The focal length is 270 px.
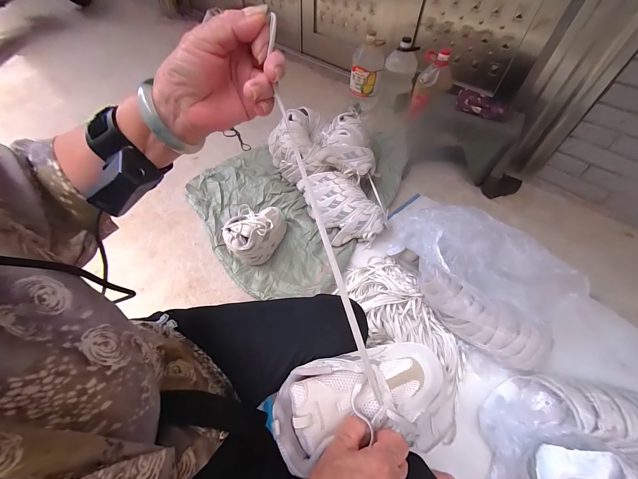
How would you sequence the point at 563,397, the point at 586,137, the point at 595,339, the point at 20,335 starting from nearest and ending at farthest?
the point at 20,335 < the point at 563,397 < the point at 595,339 < the point at 586,137

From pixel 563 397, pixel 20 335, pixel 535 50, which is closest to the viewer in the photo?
pixel 20 335

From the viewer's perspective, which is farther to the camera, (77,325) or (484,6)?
(484,6)

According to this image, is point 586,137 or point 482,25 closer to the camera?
point 586,137

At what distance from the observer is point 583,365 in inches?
32.61

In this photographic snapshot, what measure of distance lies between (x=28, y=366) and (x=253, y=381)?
0.877ft

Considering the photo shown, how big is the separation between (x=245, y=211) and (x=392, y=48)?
1095 mm

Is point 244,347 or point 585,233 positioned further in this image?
point 585,233

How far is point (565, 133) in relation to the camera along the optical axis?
105.6 centimetres

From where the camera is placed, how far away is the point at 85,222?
28.2 cm

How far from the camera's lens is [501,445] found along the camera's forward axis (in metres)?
0.585

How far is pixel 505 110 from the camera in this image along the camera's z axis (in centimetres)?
103.9

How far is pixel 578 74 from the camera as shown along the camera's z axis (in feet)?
3.227

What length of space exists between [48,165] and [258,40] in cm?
22.2

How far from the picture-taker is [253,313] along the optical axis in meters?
0.428

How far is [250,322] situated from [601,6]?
56.66 inches

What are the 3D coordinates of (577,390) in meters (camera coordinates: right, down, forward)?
(0.586, 0.343, 0.614)

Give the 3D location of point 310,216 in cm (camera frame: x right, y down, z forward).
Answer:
(-3.3, -9.0, 103.3)

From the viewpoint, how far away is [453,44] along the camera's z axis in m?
1.273

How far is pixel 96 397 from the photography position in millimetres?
175

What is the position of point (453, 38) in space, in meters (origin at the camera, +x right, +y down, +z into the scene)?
(0.630, -0.937, 1.263)

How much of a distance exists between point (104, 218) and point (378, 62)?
1.392 meters

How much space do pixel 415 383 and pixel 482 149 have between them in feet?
3.434
